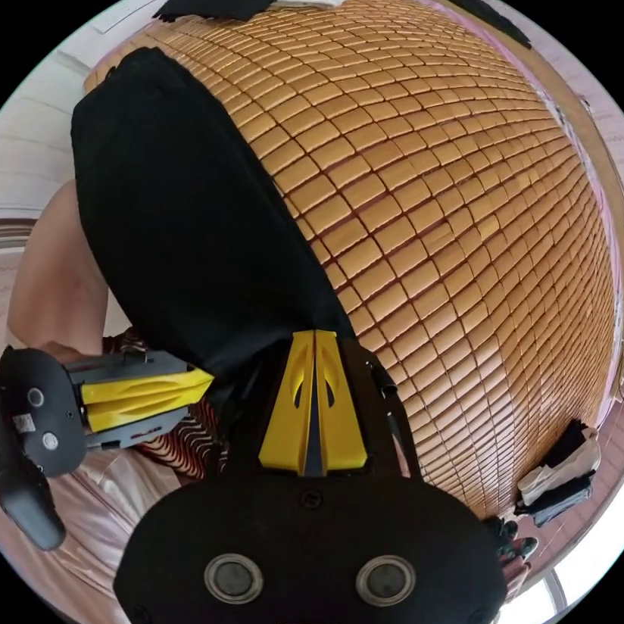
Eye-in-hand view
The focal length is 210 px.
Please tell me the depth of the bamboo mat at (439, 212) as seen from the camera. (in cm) 19.4
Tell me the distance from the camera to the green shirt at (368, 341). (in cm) not in frame
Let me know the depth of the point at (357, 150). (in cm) 18.5
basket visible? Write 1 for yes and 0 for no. 0
